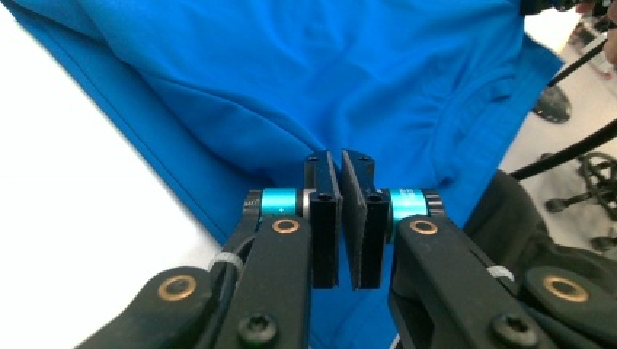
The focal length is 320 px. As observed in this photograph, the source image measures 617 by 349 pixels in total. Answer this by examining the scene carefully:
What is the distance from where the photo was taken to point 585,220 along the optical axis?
119.9cm

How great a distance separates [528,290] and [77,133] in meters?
0.16

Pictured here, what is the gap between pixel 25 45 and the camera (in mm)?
139

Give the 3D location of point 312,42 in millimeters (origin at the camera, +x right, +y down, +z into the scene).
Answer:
(2, -79, 190)

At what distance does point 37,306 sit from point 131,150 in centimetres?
6.3

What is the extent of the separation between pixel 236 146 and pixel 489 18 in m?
0.26

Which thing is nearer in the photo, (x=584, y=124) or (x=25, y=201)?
(x=25, y=201)

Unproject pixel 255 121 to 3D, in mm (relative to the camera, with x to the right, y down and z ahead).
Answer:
(-22, -22, 129)

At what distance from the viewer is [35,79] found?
133 millimetres

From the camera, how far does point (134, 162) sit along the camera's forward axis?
13.0cm

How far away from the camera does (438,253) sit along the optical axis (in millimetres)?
65

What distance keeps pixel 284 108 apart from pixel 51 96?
0.10 metres

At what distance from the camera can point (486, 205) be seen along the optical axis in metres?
0.34

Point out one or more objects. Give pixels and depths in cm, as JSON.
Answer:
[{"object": "blue cloth", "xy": [291, 71], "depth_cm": 17.6}]

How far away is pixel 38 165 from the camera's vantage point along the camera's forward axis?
0.12m

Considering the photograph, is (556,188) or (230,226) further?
(556,188)

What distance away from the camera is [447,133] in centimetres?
19.7

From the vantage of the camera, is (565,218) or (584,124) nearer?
(565,218)
